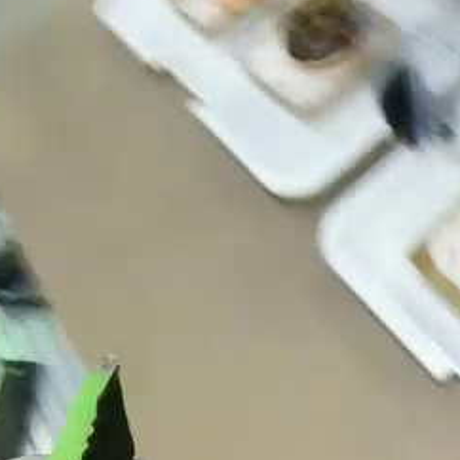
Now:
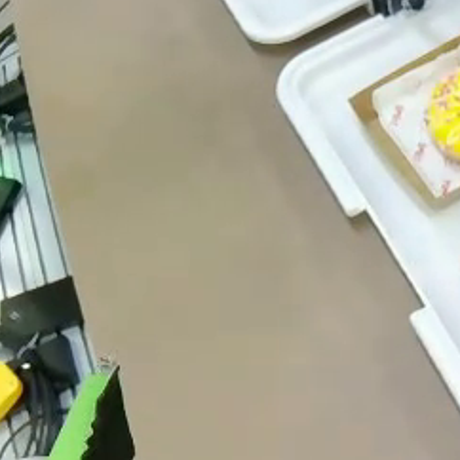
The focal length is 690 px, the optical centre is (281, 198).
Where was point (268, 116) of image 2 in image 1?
[313, 275]
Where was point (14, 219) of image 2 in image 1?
[40, 403]
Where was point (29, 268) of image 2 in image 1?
hidden
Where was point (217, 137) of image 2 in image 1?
[267, 312]
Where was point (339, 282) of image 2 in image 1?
[440, 447]
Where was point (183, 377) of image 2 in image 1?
out of view
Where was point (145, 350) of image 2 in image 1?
out of view
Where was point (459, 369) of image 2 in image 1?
out of view
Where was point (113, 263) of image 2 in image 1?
out of view
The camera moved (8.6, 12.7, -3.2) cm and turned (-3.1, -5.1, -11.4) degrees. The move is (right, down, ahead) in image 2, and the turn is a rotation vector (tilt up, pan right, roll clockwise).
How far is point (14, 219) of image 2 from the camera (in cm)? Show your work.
Match in image 1: (40, 403)
Lens distortion: too large to triangulate
Depth by eye ≈ 86.9 cm
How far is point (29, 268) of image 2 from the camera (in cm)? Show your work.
Match in image 1: hidden, so can't triangulate
Depth by eye ≈ 81.7 cm
